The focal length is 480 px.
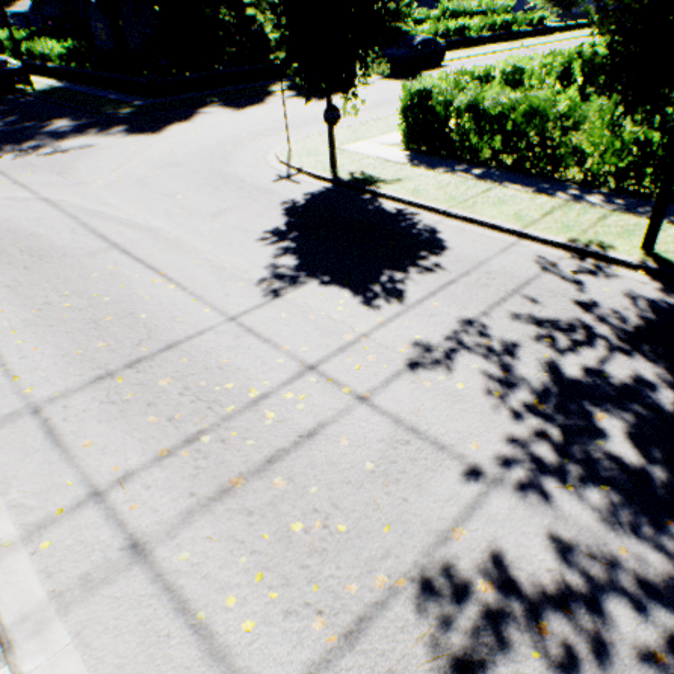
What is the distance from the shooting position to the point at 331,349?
21.4 ft

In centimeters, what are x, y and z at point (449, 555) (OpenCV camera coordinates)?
(96, 185, 397)

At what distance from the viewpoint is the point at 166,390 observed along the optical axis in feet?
19.9

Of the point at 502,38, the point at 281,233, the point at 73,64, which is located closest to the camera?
the point at 281,233

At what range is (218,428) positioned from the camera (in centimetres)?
545

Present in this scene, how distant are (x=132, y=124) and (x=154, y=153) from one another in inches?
205

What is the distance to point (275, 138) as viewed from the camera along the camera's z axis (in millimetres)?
16807

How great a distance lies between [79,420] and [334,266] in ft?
15.2

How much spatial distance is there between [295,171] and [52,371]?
8874 millimetres

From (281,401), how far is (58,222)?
836cm

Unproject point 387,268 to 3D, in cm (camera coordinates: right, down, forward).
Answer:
(90, -119, 842)

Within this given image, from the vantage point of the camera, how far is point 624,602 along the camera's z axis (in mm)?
3510

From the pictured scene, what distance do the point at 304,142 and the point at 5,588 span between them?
1435cm

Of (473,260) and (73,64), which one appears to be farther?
(73,64)

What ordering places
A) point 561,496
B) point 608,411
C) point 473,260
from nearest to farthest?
point 561,496, point 608,411, point 473,260

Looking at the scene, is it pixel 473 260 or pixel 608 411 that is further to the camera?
pixel 473 260

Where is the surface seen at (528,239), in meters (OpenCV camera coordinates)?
(3.66, -1.85, 9.05)

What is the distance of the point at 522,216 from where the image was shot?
9.68 meters

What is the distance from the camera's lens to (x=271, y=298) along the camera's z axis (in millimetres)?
7798

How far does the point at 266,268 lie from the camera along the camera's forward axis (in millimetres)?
8703

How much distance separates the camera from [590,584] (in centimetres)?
365

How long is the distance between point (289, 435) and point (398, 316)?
2.70 m

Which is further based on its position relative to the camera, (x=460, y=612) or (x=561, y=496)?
(x=561, y=496)
